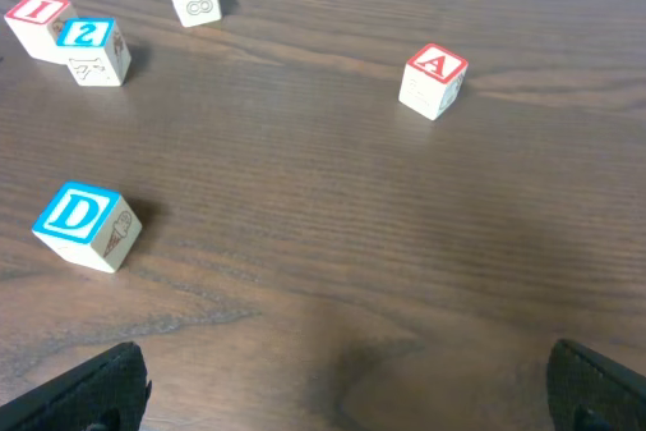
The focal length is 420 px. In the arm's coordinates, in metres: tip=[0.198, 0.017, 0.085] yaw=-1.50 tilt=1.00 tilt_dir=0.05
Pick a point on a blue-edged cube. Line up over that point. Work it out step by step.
Blue-edged cube: at (92, 41)
Going straight down, the gripper lands at: (331, 429)
Gap right in the picture ≈ -0.154 m
Gap up in the picture ≈ 0.209 m
Picture right, in the arm's axes = (cos(yaw), sin(yaw)) = (cos(-1.50), sin(-1.50)) = (0.071, -0.997)
Picture up, in the arm's axes = (-sin(yaw), cos(yaw)) = (0.997, 0.071)
Move = gap right × picture right + gap up × picture up = -0.154 × (0.071, -0.997) + 0.209 × (0.997, 0.071) = (0.197, 0.168) m
Target = tip + move = (0.198, 0.017) + (0.197, 0.168) = (0.395, 0.185) m
Length of the move = √(0.197² + 0.168²) = 0.259 m
Already lined up (within 0.02 m)? 0.259 ≥ 0.02, so no
